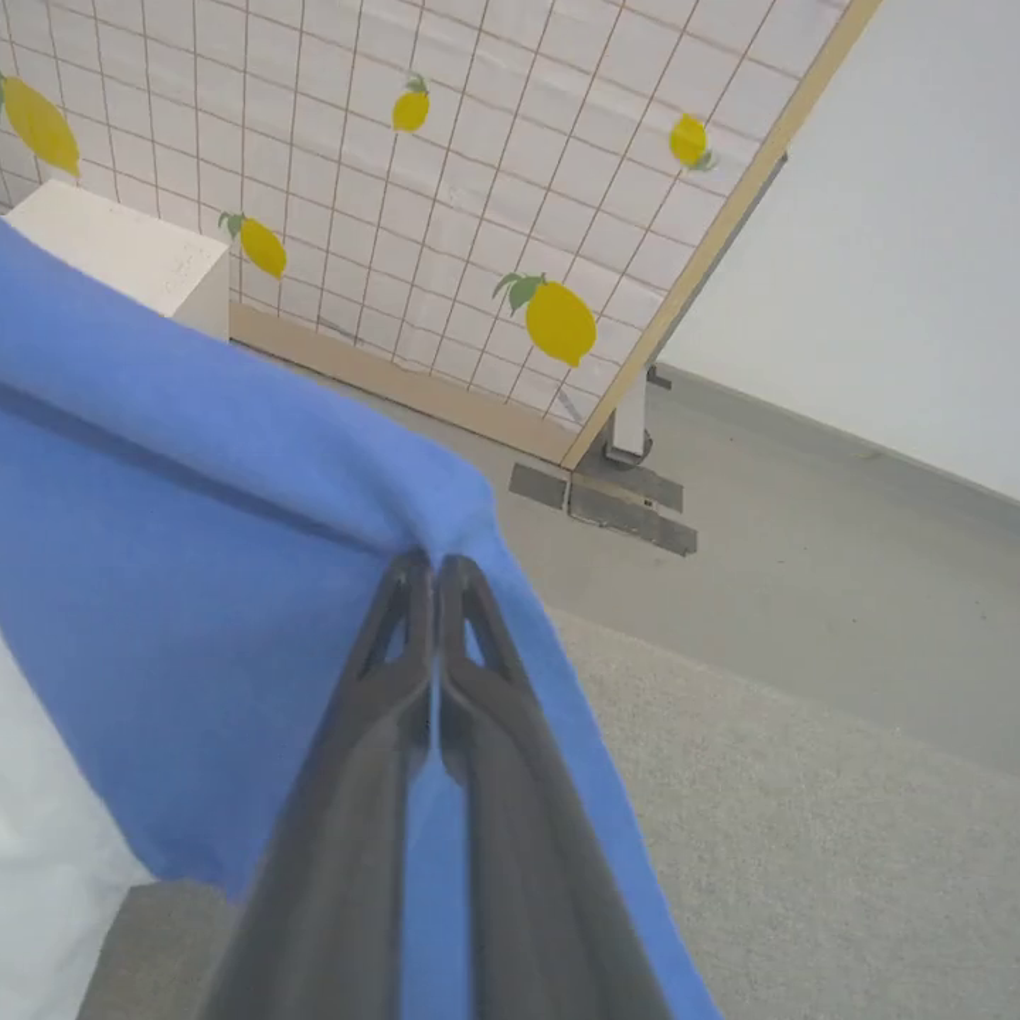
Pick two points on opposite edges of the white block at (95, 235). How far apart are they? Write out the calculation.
Actual size ≈ 24.1 cm
Endpoints: (20, 202), (229, 294)
Size in pixels = √((229 − 20)² + (294 − 202)²) = 228 px
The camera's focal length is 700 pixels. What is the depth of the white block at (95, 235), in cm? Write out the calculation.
Distance = focal length × actual size ÷ size in pixels = 700 × 24.1 ÷ 228 = 74.0 cm
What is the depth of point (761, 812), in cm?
31.3
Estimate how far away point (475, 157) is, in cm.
62.9
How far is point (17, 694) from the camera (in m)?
0.137
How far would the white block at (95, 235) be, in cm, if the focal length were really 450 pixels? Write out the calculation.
Distance = focal length × actual size ÷ size in pixels = 450 × 24.1 ÷ 228 = 47.6 cm
